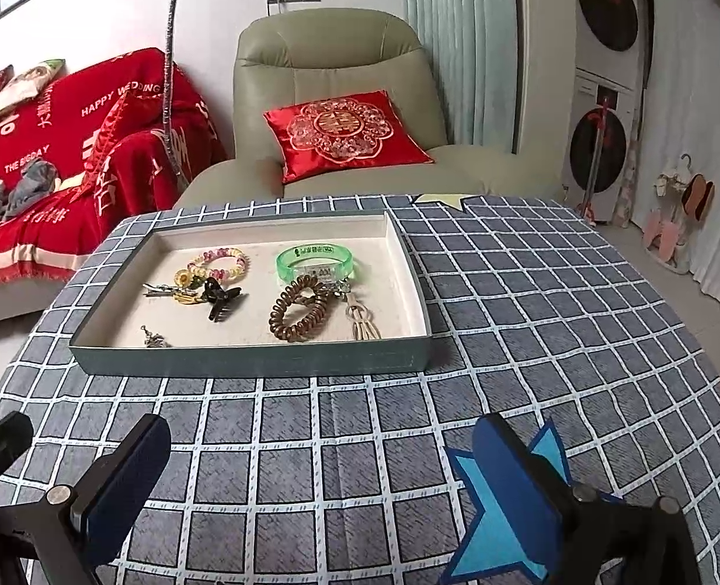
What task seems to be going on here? A gripper seems to be about to pick up or sort small accessories on the table.
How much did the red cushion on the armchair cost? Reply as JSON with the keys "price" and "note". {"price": null, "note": "The photo can't show what the cushion cost."}
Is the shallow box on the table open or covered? It is open, with no lid over it.
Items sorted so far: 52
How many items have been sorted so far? 52 items
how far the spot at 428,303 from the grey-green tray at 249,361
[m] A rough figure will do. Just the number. 0.17
